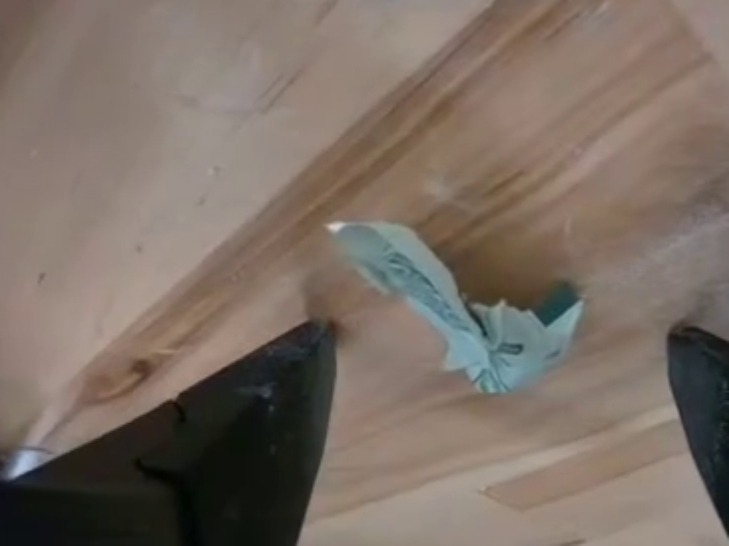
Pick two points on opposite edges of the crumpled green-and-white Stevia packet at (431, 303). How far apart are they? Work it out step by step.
Physical size ≈ 3.5 cm
Edges: (359, 274), (560, 357)
Apparent size = √((560 − 359)² + (357 − 274)²) = 217 px
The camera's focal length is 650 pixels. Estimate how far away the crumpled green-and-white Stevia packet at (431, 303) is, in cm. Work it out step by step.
Depth = focal length × physical size ÷ apparent size = 650 × 3.5 ÷ 217 = 10.5 cm
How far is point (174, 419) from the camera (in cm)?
7.1
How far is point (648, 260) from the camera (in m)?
0.090
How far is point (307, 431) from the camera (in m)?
0.099
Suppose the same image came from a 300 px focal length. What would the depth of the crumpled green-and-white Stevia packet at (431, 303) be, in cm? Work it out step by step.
Depth = focal length × physical size ÷ apparent size = 300 × 3.5 ÷ 217 = 4.8 cm
